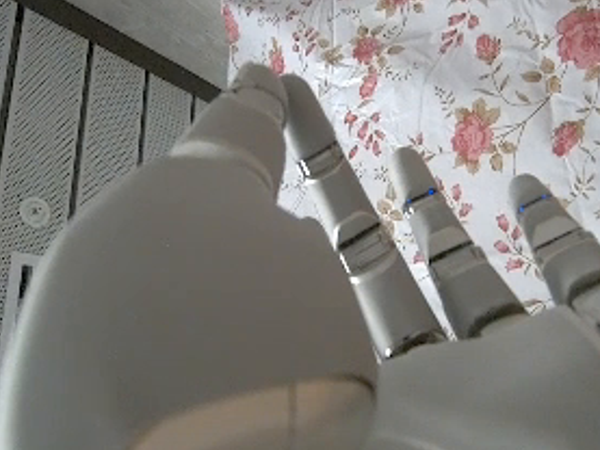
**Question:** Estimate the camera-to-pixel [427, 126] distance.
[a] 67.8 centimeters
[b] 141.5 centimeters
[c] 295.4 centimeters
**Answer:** [a] 67.8 centimeters

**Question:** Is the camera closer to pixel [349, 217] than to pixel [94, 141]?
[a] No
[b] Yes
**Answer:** [b] Yes

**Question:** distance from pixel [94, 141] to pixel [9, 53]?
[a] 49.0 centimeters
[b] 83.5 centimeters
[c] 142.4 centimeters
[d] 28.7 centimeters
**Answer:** [d] 28.7 centimeters

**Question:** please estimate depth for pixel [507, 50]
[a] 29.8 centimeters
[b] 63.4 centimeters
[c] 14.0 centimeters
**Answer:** [b] 63.4 centimeters

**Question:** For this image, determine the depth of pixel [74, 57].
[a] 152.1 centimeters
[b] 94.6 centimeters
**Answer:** [a] 152.1 centimeters

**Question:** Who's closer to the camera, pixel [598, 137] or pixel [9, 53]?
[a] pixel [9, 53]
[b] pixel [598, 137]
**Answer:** [b] pixel [598, 137]

